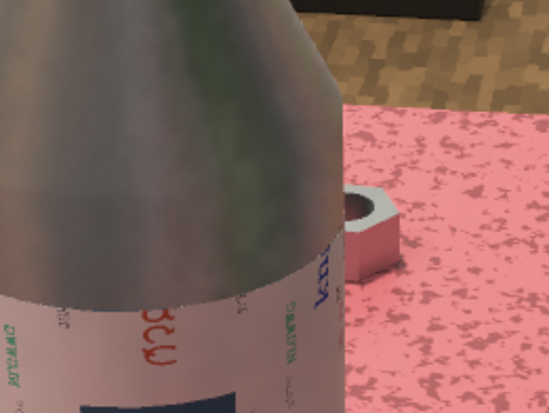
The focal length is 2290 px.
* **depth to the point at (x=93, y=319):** 323 mm
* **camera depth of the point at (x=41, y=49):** 318 mm
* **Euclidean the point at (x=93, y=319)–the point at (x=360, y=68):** 1965 mm
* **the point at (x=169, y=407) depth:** 330 mm
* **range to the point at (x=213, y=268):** 323 mm
